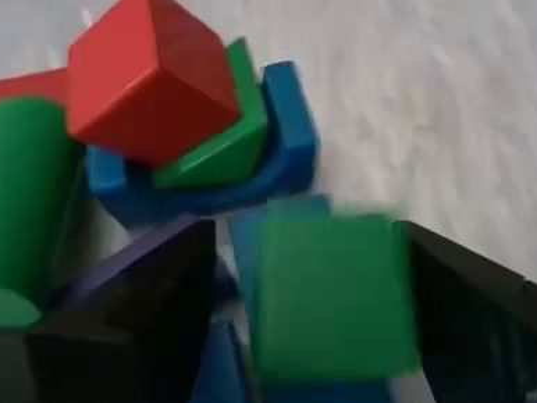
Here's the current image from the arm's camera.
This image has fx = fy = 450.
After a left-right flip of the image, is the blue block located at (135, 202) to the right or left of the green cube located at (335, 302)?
right
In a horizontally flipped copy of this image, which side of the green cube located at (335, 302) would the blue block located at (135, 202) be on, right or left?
right
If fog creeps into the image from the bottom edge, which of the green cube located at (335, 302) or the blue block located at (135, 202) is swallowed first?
the green cube
